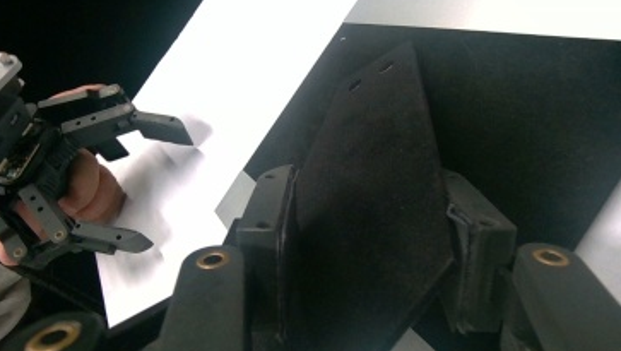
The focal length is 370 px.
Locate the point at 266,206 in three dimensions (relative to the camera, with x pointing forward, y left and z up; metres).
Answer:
(0.080, 0.009, -0.007)

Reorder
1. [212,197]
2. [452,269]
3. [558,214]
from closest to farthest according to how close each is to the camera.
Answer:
[452,269], [558,214], [212,197]

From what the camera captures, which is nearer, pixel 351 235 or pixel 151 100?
pixel 351 235

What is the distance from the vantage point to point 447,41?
154mm

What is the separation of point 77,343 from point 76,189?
271mm

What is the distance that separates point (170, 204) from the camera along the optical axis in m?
0.266

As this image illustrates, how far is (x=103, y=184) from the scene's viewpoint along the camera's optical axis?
11.89 inches

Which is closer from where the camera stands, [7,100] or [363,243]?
[363,243]

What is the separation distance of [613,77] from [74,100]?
31.2 centimetres

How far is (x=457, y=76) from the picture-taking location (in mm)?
142

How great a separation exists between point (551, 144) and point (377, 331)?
81 mm

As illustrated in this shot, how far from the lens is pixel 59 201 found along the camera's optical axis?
10.92 inches

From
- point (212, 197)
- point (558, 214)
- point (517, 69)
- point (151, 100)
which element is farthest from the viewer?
point (151, 100)

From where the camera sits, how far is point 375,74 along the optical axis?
163 mm

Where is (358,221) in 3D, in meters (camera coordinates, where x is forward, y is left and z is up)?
(0.088, -0.011, -0.011)

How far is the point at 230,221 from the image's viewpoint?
0.204 meters

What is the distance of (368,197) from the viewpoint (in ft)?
0.296

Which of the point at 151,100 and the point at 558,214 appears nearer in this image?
the point at 558,214

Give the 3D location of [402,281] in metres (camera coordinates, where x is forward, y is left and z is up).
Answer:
(0.071, -0.018, -0.020)

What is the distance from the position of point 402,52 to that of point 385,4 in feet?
0.167

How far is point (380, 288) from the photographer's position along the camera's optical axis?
0.241 ft

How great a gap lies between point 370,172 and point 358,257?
24mm

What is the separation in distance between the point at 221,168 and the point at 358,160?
0.156 m
